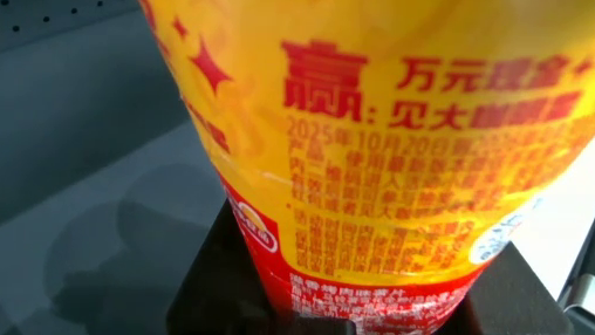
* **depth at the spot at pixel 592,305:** 395 millimetres.
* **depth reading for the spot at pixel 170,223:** 267 millimetres.
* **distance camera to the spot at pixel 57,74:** 318 millimetres.
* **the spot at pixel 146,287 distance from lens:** 239 millimetres.
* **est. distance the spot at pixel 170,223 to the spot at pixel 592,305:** 429 millimetres.
